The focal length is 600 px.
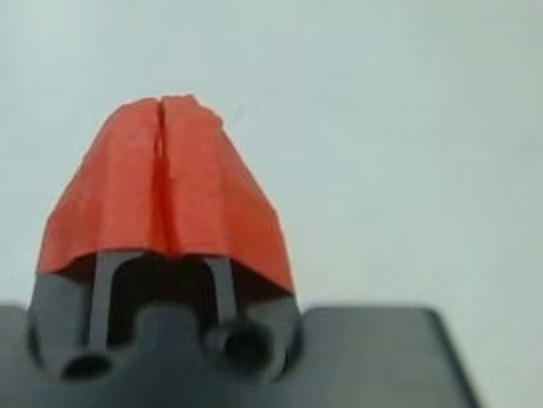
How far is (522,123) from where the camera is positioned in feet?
0.819

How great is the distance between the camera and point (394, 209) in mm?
203

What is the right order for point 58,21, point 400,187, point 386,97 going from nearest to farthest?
point 400,187, point 386,97, point 58,21

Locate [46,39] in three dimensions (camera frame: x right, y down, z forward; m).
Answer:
(-0.116, -0.086, 0.293)

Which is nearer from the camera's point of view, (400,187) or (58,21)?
(400,187)

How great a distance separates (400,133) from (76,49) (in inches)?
6.33

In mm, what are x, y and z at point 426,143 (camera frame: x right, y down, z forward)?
(56, -23, 235)

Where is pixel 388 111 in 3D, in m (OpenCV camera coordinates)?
(0.046, -0.038, 0.252)

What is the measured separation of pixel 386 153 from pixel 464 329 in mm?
80

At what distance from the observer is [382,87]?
0.880ft

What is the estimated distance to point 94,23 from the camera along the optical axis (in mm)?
312

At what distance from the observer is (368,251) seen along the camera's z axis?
18.6 centimetres

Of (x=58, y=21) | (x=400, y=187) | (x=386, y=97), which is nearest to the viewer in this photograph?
(x=400, y=187)

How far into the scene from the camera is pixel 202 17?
0.322 m

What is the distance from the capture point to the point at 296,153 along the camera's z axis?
8.86 inches

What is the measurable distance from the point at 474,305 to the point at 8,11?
11.35 inches

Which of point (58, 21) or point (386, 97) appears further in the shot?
point (58, 21)

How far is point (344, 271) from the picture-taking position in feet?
0.587

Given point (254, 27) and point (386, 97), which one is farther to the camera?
point (254, 27)

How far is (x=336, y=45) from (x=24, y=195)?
173mm

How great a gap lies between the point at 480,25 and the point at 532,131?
0.326 ft

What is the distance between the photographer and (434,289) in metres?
0.177

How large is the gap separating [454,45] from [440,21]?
3.0cm
